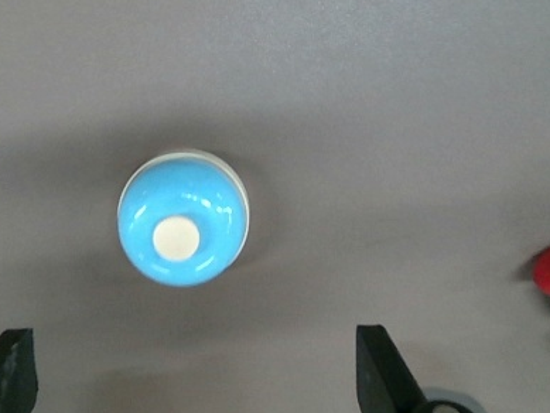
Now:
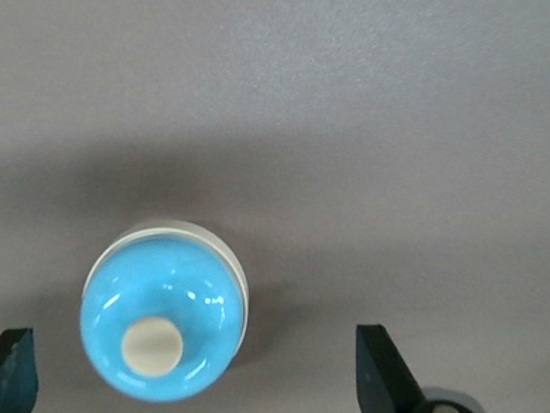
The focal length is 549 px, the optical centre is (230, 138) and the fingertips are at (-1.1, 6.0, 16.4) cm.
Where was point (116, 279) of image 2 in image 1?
[146, 191]
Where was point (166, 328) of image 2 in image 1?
[186, 224]
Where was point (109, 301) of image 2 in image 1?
[141, 209]
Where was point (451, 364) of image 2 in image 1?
[406, 274]
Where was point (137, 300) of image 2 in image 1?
[164, 204]
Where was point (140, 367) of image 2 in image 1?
[166, 252]
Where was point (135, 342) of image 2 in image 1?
[162, 234]
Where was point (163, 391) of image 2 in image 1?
[182, 277]
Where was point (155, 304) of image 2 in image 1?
[178, 207]
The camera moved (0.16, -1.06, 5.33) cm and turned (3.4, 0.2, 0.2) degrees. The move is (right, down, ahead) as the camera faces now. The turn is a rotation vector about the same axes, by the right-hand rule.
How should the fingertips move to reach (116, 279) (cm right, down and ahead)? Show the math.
Match in image 1: (146, 191)
Lens distortion: small
With the camera's turn undone = (146, 191) rotated by (-3.4, -0.2, -0.2) degrees = (144, 224)
Parallax in y = 224 - 279 = -55 px
Pixels from centre = 224 - 138 = 86 px
Depth = (focal length × move down - pixels from centre × move ahead) / parallax = (549 × (-1.06) - 86 × 5.33) / (-55) = (-581.94 - 458.38) / (-55) = -1040.32 / (-55) = 18.9 cm
Right of the camera = (x - centre x) × depth / focal length = (116 - 230) × 18.9 / 549 = -3.9 cm
Down from the camera = (y - centre y) × depth / focal length = (279 - 138) × 18.9 / 549 = 4.9 cm
Offset = (right, down, depth) - fingertips = (-3.9, 4.9, 18.9) - (-1.1, 6.0, 16.4) = (-2.8, -1.1, 2.5) cm
Between the fingers? no
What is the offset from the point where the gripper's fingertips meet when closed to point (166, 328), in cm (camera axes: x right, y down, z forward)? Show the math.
Match in image 1: (186, 224)
Lens distortion: small
With the camera's turn undone = (186, 224) rotated by (-3.4, -0.2, -0.2) degrees = (184, 258)
Parallax in y = 258 - 328 = -70 px
Pixels from centre = 258 - 138 = 120 px
Depth = (focal length × move down - pixels from centre × move ahead) / parallax = (549 × (-1.06) - 120 × 5.33) / (-70) = (-581.94 - 639.6) / (-70) = -1221.54 / (-70) = 17.5 cm
Right of the camera = (x - centre x) × depth / focal length = (166 - 230) × 17.5 / 549 = -2.0 cm
Down from the camera = (y - centre y) × depth / focal length = (328 - 138) × 17.5 / 549 = 6.1 cm
Offset = (right, down, depth) - fingertips = (-2.0, 6.1, 17.5) - (-1.1, 6.0, 16.4) = (-0.9, 0.1, 1.1) cm
Between the fingers? maybe
